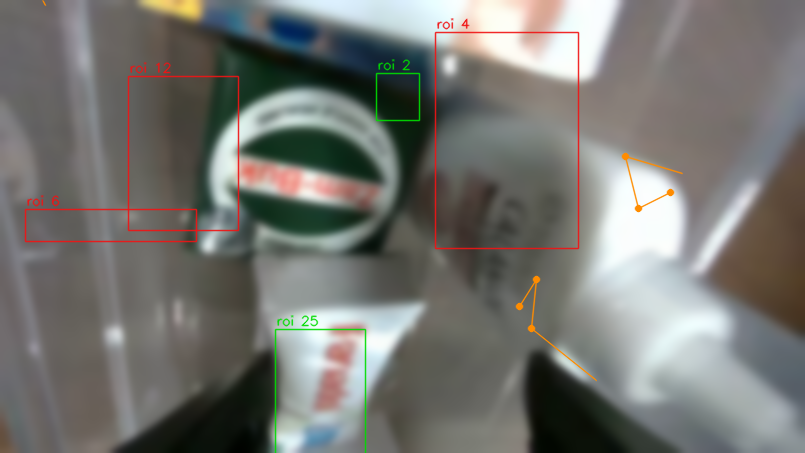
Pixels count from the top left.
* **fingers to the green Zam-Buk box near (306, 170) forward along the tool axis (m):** 0.049
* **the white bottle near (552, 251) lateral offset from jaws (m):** 0.033 to the right
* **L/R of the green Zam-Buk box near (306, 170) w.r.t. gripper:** left
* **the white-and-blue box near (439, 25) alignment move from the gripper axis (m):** 0.007 to the right, 0.073 up
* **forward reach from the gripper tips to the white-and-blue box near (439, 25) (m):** 0.007
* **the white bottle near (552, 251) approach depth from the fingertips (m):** 0.006
